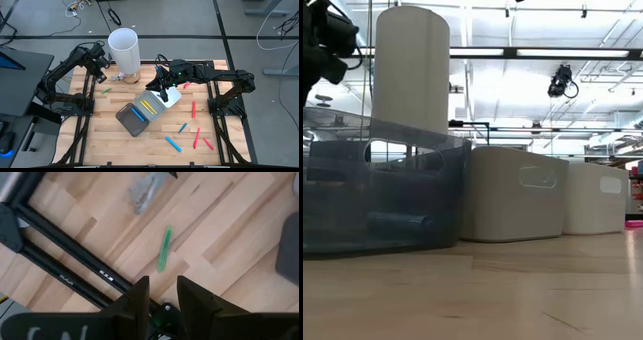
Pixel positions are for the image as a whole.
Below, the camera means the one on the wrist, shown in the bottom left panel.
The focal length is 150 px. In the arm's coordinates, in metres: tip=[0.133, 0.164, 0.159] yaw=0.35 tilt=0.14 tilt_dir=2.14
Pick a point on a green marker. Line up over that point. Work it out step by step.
Green marker: at (164, 249)
Going straight down, the gripper lands at: (159, 247)
Error right in the picture ≈ 0.008 m
Error up in the picture ≈ -0.003 m
Picture right, in the arm's axes = (cos(yaw), sin(yaw)) = (cos(0.35), sin(0.35)) = (0.939, 0.343)
Picture up, in the arm's axes = (-sin(yaw), cos(yaw)) = (-0.343, 0.939)
Move = error right * picture right + error up * picture up = 0.008 * (0.939, 0.343) + (-0.003) * (-0.343, 0.939) = (0.009, 0.000) m
Target = tip + move = (0.133, 0.164) + (0.009, 0.000) = (0.142, 0.164) m
Distance to move = sqrt(0.009^2 + 0.000^2) = 0.009 m
Lined up already (within 0.02 m)? 0.009 < 0.02, so yes
